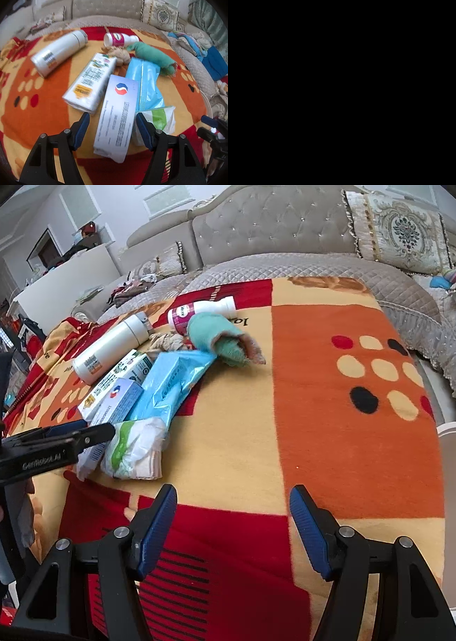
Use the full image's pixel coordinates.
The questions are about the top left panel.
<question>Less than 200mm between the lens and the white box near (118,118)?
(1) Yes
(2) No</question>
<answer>1</answer>
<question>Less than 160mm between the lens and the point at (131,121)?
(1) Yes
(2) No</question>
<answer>1</answer>
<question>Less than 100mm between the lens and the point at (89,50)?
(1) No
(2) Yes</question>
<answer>1</answer>
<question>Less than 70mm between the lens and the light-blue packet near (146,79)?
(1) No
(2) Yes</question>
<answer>1</answer>
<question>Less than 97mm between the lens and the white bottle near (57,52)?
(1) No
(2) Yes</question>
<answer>1</answer>
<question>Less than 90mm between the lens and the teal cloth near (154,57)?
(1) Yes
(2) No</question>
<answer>2</answer>
